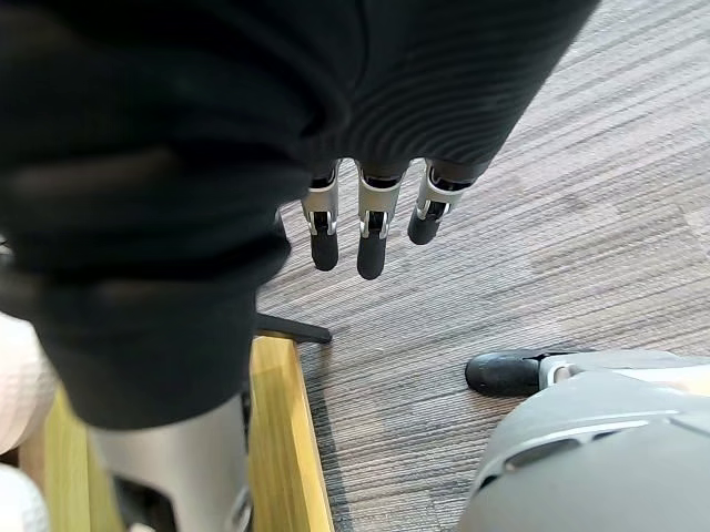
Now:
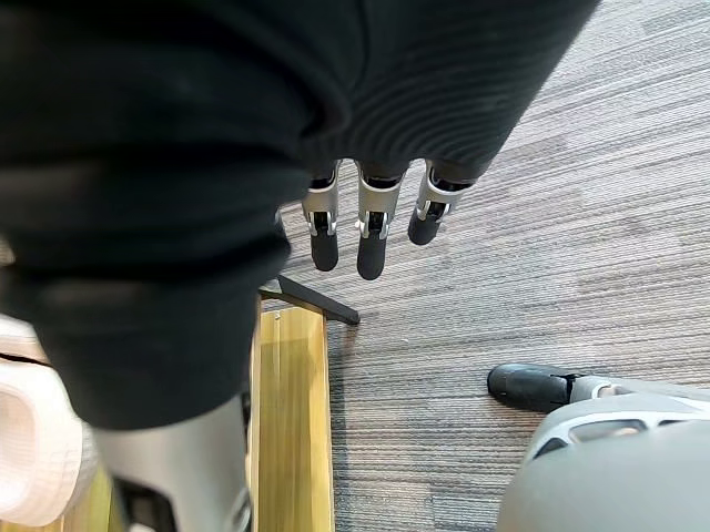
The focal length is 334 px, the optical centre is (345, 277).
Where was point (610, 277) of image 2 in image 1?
[560, 254]
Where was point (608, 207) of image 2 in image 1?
[546, 189]
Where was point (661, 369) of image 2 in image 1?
[623, 334]
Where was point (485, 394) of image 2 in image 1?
[465, 388]
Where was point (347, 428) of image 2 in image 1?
[337, 450]
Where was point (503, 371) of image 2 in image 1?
[478, 363]
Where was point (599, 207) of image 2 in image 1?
[538, 190]
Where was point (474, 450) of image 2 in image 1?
[465, 447]
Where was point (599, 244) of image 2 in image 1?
[544, 225]
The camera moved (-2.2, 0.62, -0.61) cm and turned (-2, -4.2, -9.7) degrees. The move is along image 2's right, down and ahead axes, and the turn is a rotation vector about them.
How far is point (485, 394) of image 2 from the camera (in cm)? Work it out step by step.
Same point in image 1: (465, 388)
Lens distortion: small
Without the rotation = (465, 388) rotated by (2, 4.2, 9.7) degrees = (472, 399)
Parallax in x = 472 − 485 = -13 px
Pixels from centre = 472 − 345 = 127 px
Depth = (focal length × move right − pixels from centre × move ahead) ÷ parallax = (334 × (-2.2) − 127 × (-0.61)) ÷ (-13) = (-734.8 − (-77.47)) ÷ (-13) = -657.33 ÷ (-13) = 50.6 cm
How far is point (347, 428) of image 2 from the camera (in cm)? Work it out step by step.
Same point in image 1: (337, 450)
Lens distortion: small
Without the rotation = (337, 450) rotated by (2, 4.2, 9.7) degrees = (334, 433)
Parallax in x = 334 − 347 = -13 px
Pixels from centre = 334 − 345 = -11 px
Depth = (focal length × move right − pixels from centre × move ahead) ÷ parallax = (334 × (-2.2) − (-11) × (-0.61)) ÷ (-13) = (-734.8 − 6.71) ÷ (-13) = -741.51 ÷ (-13) = 57.0 cm
